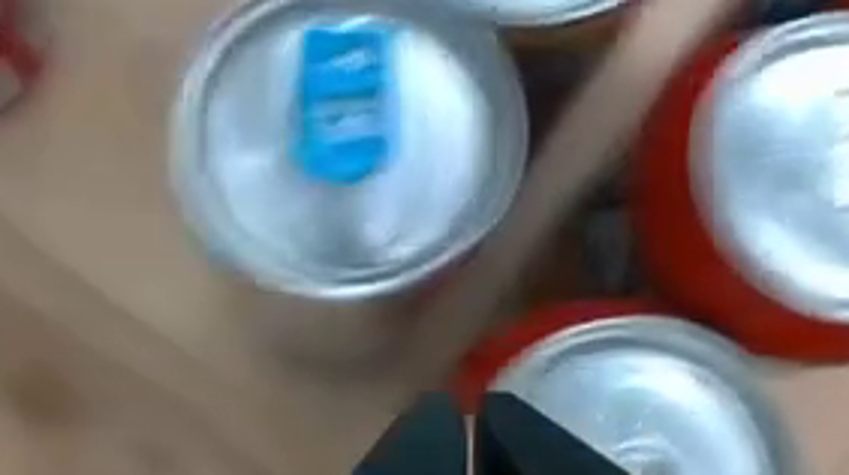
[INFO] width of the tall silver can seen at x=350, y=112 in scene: 5.1 cm
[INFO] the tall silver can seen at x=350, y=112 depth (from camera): 14.8 cm
